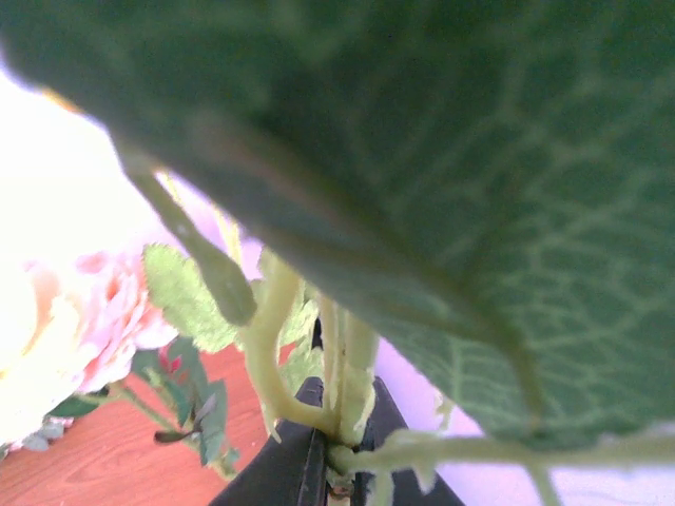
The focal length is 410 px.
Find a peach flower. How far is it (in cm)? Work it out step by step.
Position in the image: (124, 326)
Endpoints: (126, 253), (128, 373)
Apparent size = √((128 − 126)² + (373 − 253)²) = 120 px
Real size ≈ 5.8 cm
Distance = focal length × real size ÷ apparent size = 410 × 5.8 ÷ 120 = 19.8 cm
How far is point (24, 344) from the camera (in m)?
0.136
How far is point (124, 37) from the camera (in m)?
0.045
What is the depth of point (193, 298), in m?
0.209
